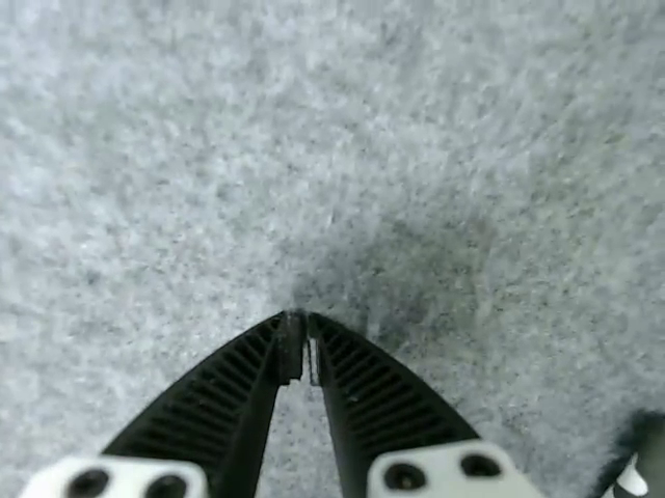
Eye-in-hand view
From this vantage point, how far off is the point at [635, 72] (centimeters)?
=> The camera is 10 cm from the point at [635, 72].
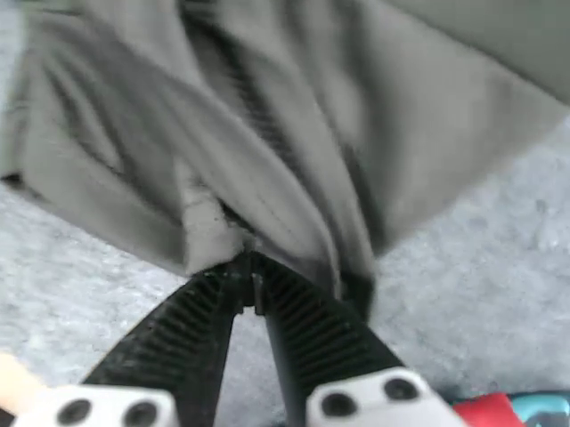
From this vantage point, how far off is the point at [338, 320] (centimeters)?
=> The camera is 10 cm from the point at [338, 320].
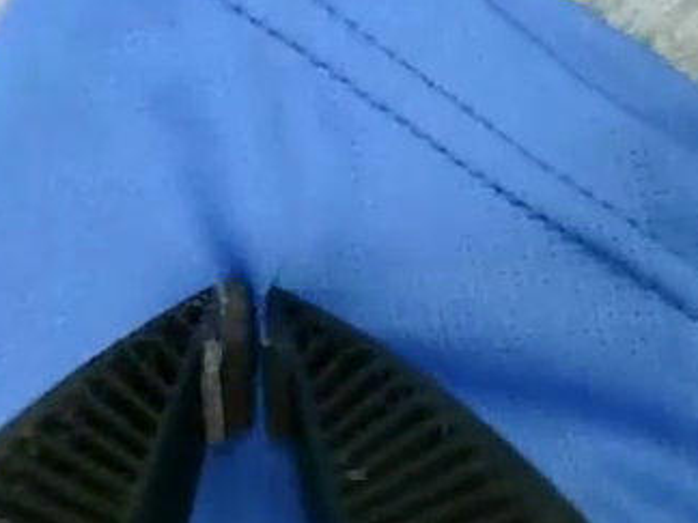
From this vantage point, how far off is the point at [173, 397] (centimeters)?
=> The camera is 11 cm from the point at [173, 397].
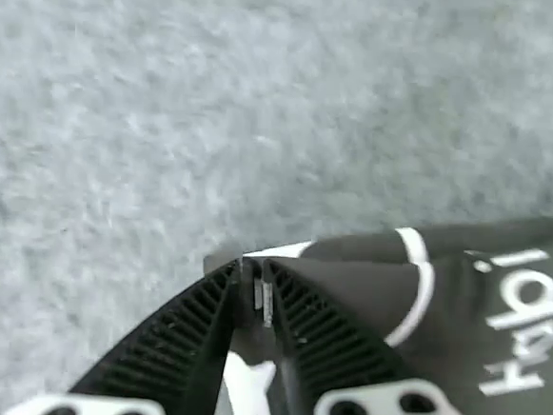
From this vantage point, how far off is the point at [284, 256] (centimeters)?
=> The camera is 13 cm from the point at [284, 256].
